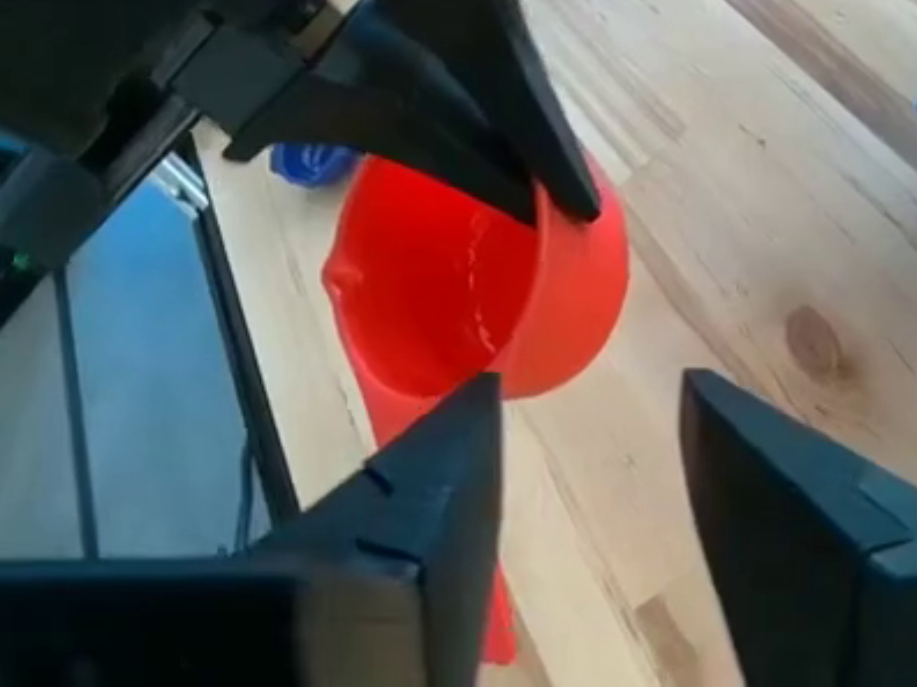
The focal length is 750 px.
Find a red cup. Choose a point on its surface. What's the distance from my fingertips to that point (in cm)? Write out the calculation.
Where the fingertips would meet: pixel (600, 403), depth ≈ 10.9 cm
Red cup: pixel (471, 294), depth ≈ 23.1 cm
Forward = object depth − fingertip depth = 23.1 − 10.9 = 12.2 cm
Right of the fingertips ≈ -2.8 cm
Down from the fingertips ≈ -1.2 cm
Straight-line distance = √(forward² + right² + down²) = √(12.2² + (-2.8)² + (-1.2)²) = 12.6 cm
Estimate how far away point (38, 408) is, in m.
2.514
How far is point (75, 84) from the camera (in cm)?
9.1
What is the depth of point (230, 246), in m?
0.493
